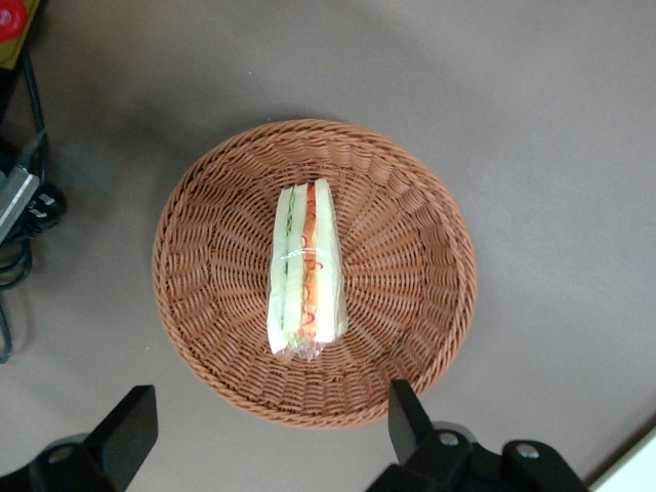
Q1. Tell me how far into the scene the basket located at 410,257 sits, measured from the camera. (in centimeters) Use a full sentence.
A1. The estimated depth of the basket located at 410,257 from the camera is 38.4 cm.

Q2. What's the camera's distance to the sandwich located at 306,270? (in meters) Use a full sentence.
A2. The camera is separated from the sandwich located at 306,270 by 0.309 m.

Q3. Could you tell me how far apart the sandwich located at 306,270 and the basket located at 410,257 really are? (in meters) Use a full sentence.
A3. The segment joining the sandwich located at 306,270 and the basket located at 410,257 has a length of 0.122 m.

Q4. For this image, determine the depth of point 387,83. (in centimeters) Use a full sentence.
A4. The depth of point 387,83 is 35.7 cm.

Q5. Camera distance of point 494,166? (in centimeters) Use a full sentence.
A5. Point 494,166 has a depth from the camera of 36.8 cm.

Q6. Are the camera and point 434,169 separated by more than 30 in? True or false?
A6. False.

